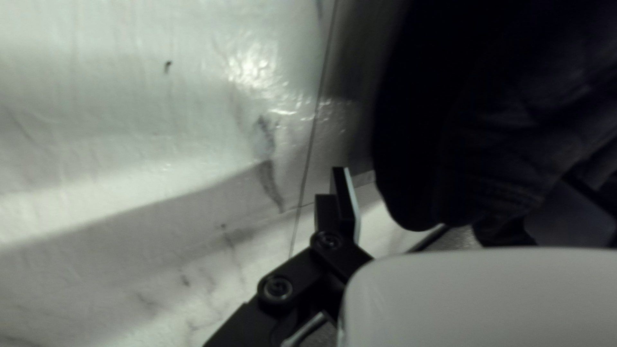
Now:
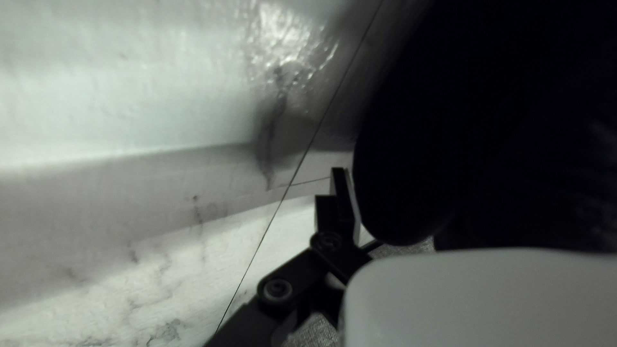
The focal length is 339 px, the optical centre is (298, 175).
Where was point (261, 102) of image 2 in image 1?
[255, 145]
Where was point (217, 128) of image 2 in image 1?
[227, 169]
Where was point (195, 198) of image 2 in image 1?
[223, 226]
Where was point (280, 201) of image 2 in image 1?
[295, 222]
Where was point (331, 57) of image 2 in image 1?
[300, 103]
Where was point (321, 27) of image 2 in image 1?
[285, 85]
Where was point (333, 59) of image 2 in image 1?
[302, 104]
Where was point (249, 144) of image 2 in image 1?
[255, 177]
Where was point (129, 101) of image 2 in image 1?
[163, 161]
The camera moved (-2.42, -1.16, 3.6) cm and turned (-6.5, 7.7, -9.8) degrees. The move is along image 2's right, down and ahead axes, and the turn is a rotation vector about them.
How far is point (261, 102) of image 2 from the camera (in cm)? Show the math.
Same point in image 1: (255, 145)
Lens distortion: small
With the camera's turn undone = (255, 145) rotated by (6.5, -7.7, 9.8) degrees = (216, 93)
Parallax in x = 216 - 261 = -45 px
Pixels from centre = 216 - 298 = -82 px
Depth = (focal length * move right - pixels from centre * move ahead) / parallax = (339 * (-2.42) - (-82) * 3.6) / (-45) = (-820.38 - (-295.2)) / (-45) = -525.18 / (-45) = 11.7 cm
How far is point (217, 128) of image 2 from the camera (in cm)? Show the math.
Same point in image 1: (227, 169)
Lens distortion: small
With the camera's turn undone = (227, 169) rotated by (6.5, -7.7, 9.8) degrees = (182, 113)
Parallax in x = 182 - 217 = -35 px
Pixels from centre = 182 - 298 = -116 px
Depth = (focal length * move right - pixels from centre * move ahead) / parallax = (339 * (-2.42) - (-116) * 3.6) / (-35) = (-820.38 - (-417.6)) / (-35) = -402.78 / (-35) = 11.5 cm
